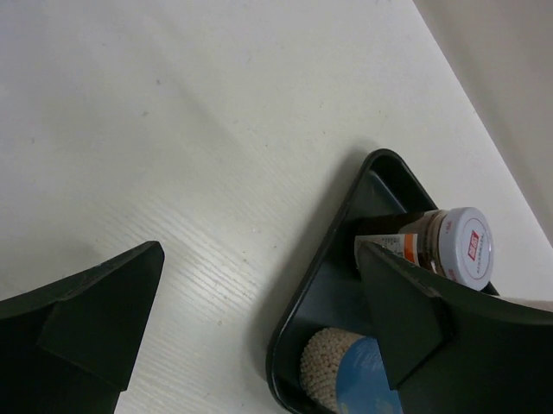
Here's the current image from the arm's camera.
Operator: how far are the fingertips from the dark jar?
Robot: 6.0 in.
Operator: Should the jaws be shifted right to match up with the black tray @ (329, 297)?
Robot: Yes.
Operator: With 0.7 in more along my pointing direction, would I still be short of the black tray?
Robot: Yes.
